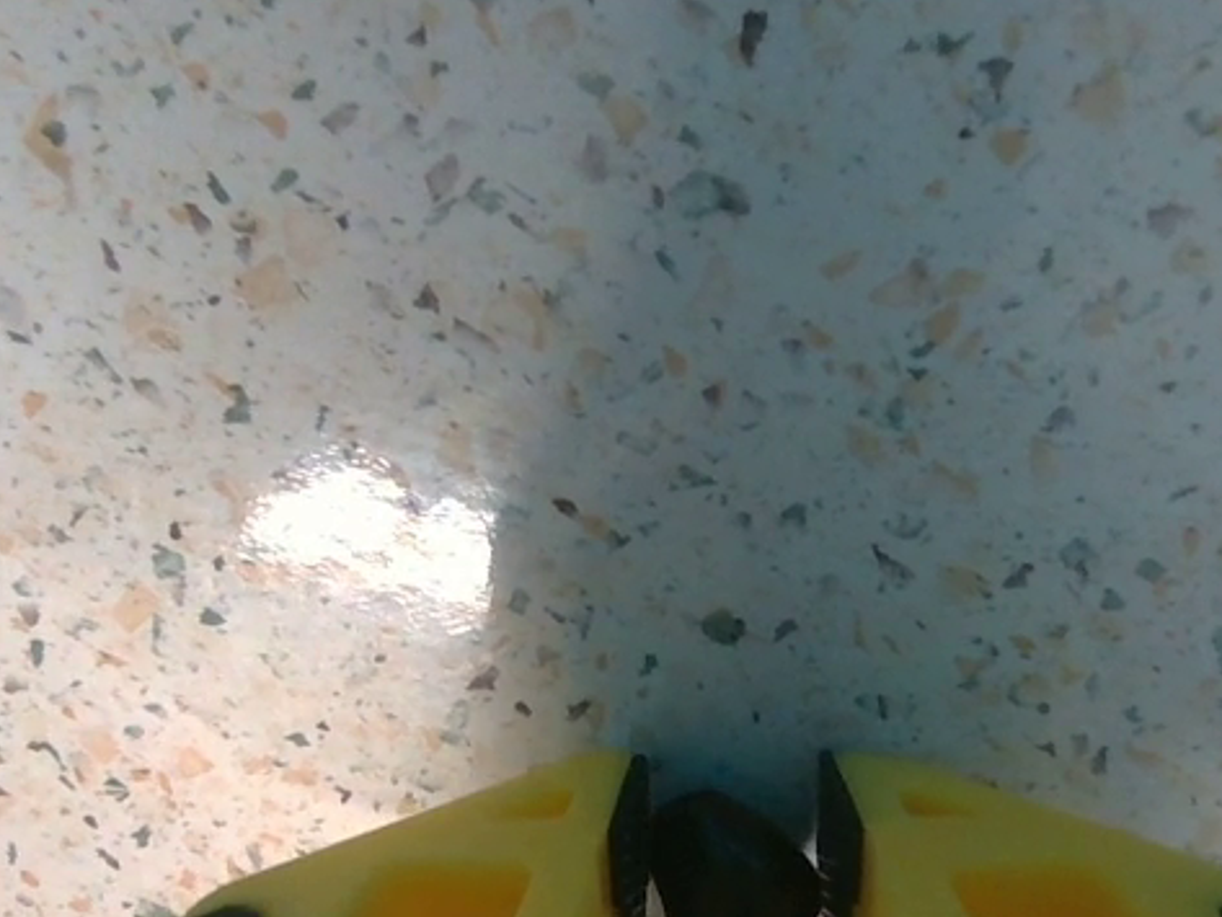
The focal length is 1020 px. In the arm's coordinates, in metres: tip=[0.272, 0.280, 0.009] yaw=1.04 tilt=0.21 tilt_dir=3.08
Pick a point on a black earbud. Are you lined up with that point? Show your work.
Black earbud: at (719, 889)
Spot straight below the gripper: (731, 801)
Error right in the picture ≈ -0.001 m
Error up in the picture ≈ -0.003 m
Picture right, in the arm's axes = (cos(yaw), sin(yaw)) = (cos(1.04), sin(1.04)) = (0.506, 0.862)
Picture up, in the arm's axes = (-sin(yaw), cos(yaw)) = (-0.862, 0.506)
Move = error right × picture right + error up × picture up = -0.001 × (0.506, 0.862) + (-0.003) × (-0.862, 0.506) = (0.002, -0.002) m
Target = tip + move = (0.272, 0.280) + (0.002, -0.002) = (0.274, 0.278) m
Distance to move = √(0.002² + (-0.002)²) = 0.003 m
Lined up (within 0.02 m)? 0.003 < 0.02, so yes
